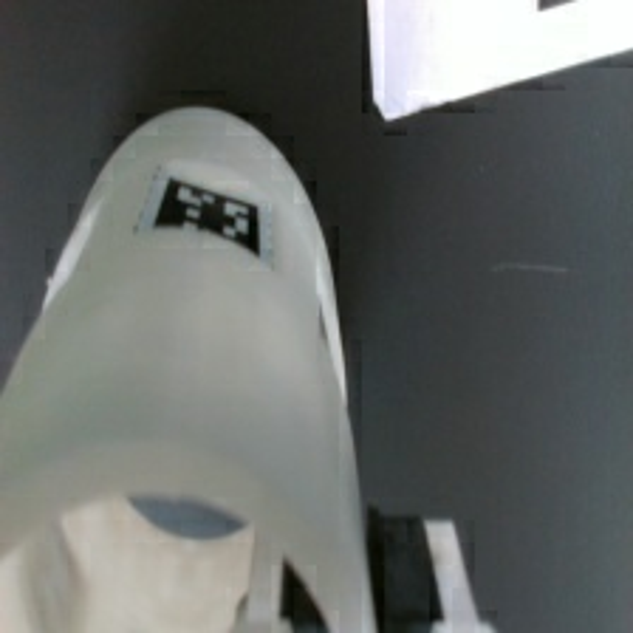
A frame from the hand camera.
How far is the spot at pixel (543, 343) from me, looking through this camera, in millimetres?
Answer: about 163 mm
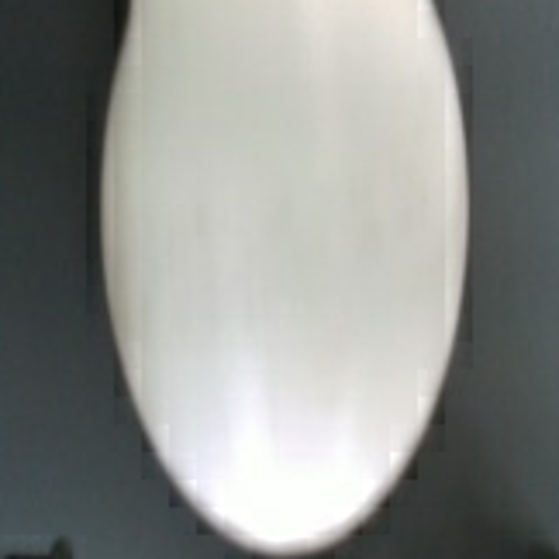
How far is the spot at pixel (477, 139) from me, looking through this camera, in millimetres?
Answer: about 130 mm
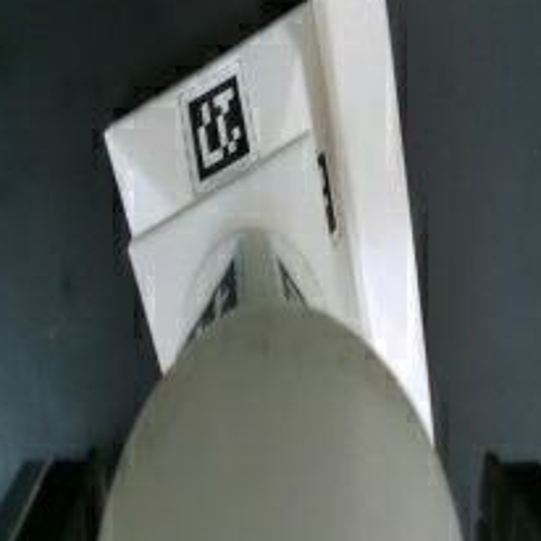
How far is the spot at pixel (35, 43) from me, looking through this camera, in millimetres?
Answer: about 163 mm
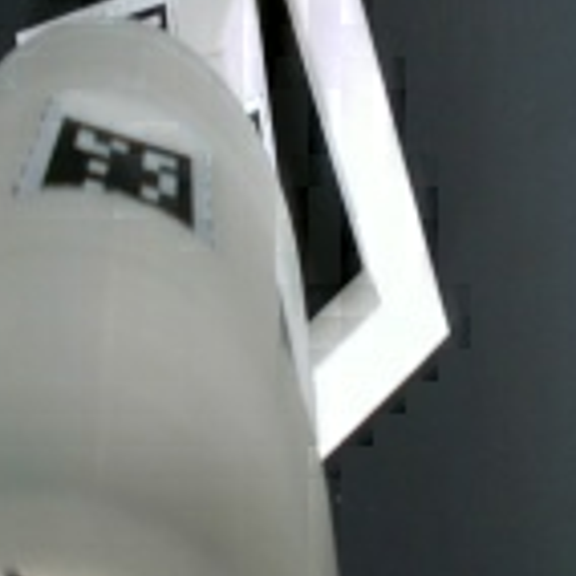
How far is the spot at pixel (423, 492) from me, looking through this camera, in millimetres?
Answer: about 286 mm
